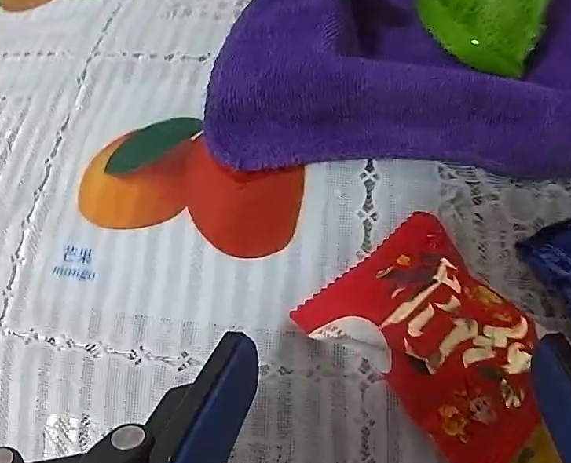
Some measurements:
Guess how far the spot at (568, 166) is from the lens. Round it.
Approx. 15 centimeters.
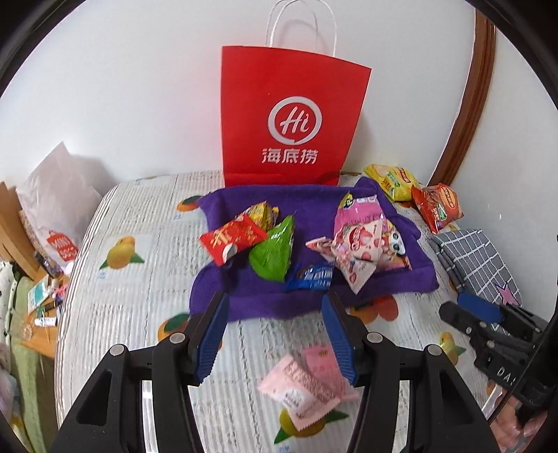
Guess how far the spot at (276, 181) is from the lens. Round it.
Approx. 38 centimeters.
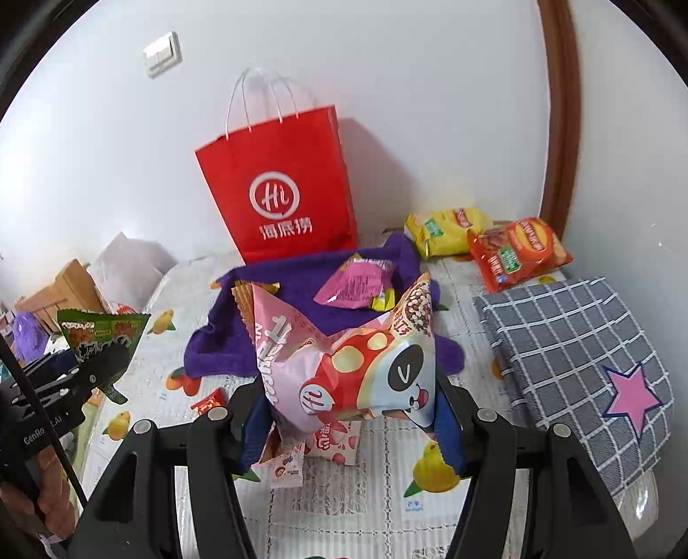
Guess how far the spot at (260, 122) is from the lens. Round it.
Approx. 44 centimeters.
